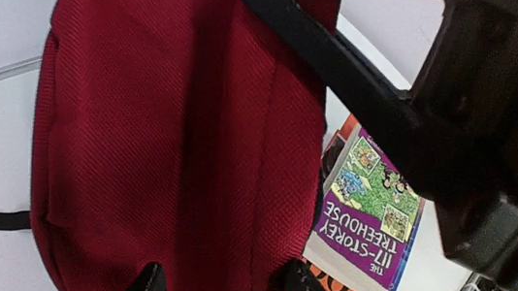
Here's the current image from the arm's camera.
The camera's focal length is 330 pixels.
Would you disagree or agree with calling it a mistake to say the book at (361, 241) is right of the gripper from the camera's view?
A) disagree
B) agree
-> A
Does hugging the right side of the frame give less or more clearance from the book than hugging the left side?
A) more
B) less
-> B
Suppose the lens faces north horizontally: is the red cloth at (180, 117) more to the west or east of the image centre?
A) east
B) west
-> B
